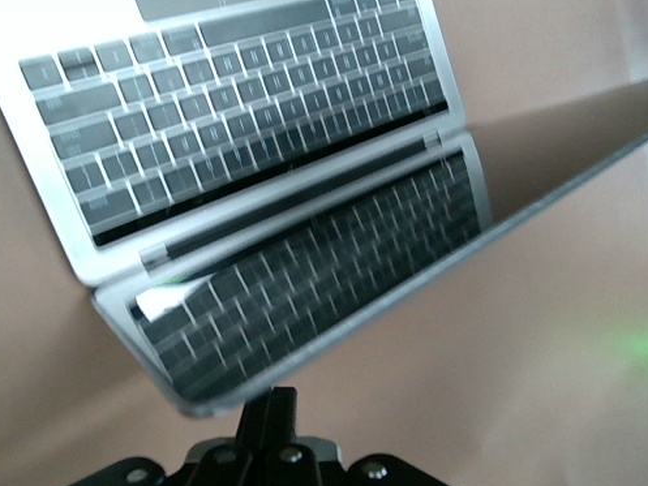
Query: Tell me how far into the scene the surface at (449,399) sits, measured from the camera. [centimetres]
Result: Around 41 centimetres.
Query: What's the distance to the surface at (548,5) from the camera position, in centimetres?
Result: Around 46 centimetres.
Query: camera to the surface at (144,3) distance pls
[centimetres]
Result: Around 27 centimetres.
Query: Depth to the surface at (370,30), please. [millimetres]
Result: Around 352 millimetres.
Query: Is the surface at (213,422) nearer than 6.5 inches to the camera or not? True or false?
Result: False.
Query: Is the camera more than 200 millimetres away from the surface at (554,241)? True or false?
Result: True.
